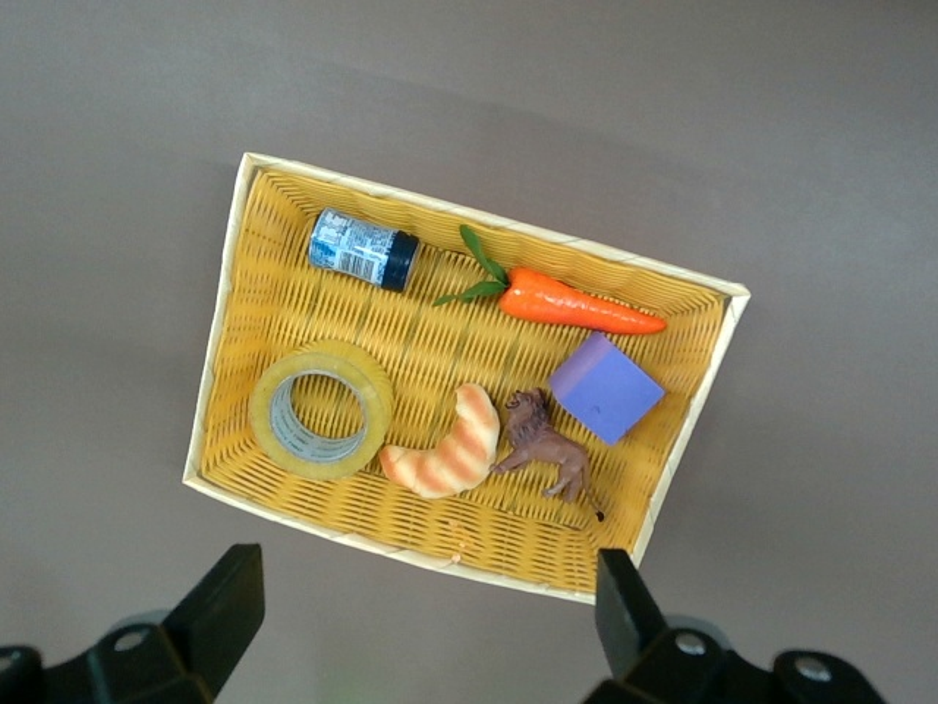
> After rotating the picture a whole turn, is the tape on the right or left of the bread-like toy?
left
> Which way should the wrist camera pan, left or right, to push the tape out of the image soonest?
right
